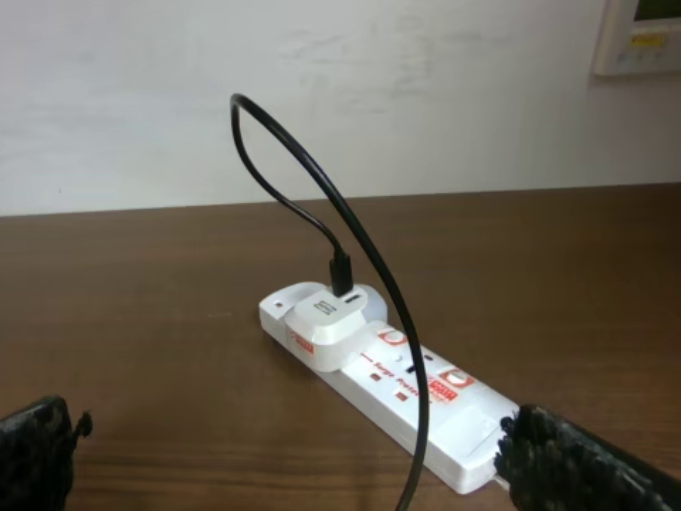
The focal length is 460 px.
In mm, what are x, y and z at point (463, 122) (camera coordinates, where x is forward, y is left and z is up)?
(585, -150, 164)

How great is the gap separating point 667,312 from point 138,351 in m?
0.43

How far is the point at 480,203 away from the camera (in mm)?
587

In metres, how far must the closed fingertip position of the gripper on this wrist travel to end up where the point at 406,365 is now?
0.22

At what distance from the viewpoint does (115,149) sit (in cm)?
57.5

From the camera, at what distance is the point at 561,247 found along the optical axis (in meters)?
0.49

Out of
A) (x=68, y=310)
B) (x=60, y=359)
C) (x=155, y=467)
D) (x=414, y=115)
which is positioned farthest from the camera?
(x=414, y=115)

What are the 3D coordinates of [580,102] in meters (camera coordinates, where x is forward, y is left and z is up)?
(0.580, -0.287, 0.184)

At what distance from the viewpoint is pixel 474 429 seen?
0.27 metres

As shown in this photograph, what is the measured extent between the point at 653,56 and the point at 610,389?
420 mm

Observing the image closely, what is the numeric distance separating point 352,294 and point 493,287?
155 millimetres

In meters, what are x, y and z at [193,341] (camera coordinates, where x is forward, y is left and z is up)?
(0.371, 0.122, -0.071)

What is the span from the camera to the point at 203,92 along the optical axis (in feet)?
1.79

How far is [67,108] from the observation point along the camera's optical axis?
54.5 cm

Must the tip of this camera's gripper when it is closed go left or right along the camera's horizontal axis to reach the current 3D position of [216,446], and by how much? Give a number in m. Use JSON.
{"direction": "left", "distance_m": 0.069}

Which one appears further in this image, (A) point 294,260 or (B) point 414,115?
(B) point 414,115

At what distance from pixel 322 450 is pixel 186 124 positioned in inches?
17.36

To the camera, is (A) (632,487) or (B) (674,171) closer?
(A) (632,487)

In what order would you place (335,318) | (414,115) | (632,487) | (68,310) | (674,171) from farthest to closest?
(674,171) > (414,115) > (68,310) > (335,318) > (632,487)

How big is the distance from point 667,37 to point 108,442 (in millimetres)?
671

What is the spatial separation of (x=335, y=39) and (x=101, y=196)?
14.64 inches

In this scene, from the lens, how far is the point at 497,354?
1.164 feet

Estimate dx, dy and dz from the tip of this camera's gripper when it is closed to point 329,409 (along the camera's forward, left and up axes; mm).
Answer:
(215, -2, -68)

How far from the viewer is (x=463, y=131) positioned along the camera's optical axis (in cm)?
59.1

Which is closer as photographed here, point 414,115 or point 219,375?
point 219,375

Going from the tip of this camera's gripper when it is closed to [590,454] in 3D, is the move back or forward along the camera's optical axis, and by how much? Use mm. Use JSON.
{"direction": "back", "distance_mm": 19}

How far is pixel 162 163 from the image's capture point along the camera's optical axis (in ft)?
1.93
